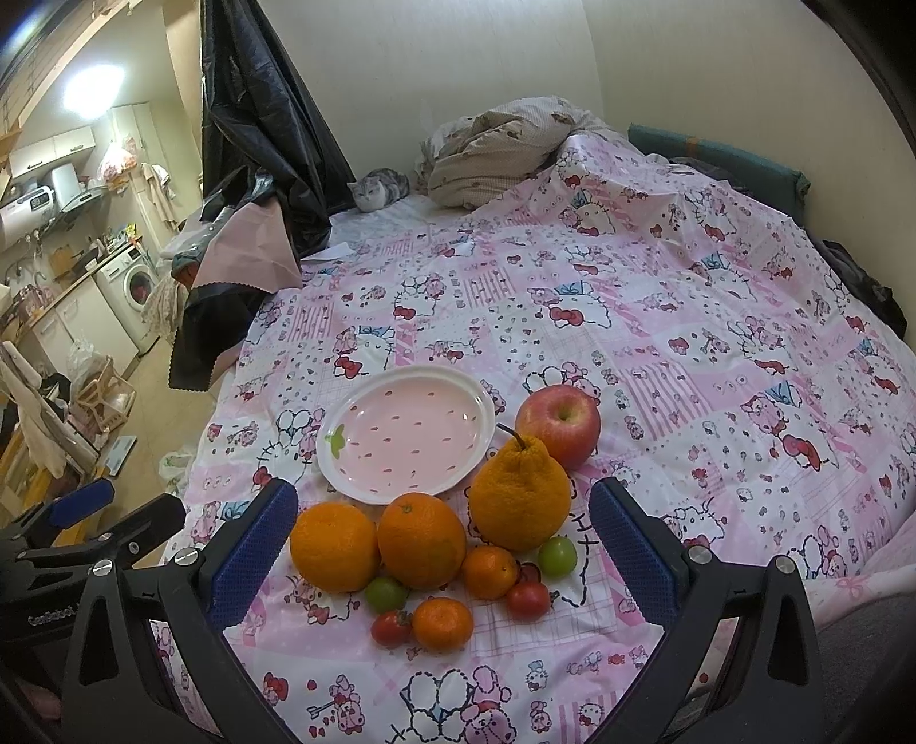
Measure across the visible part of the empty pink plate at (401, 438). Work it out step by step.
Actual size ≈ 19.9 cm
Edges: (316, 451), (494, 415)
Size in the image = √((494 - 316)² + (451 - 415)²) = 182 px
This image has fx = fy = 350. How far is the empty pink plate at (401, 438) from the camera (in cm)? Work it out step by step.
Depth = focal length × actual size / size in the image = 350 × 19.9 / 182 = 38.3 cm
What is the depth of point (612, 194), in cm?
63.1
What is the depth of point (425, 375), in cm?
44.3
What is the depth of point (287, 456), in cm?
39.6
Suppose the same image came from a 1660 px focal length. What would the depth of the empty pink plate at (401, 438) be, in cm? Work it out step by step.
Depth = focal length × actual size / size in the image = 1660 × 19.9 / 182 = 181.5 cm
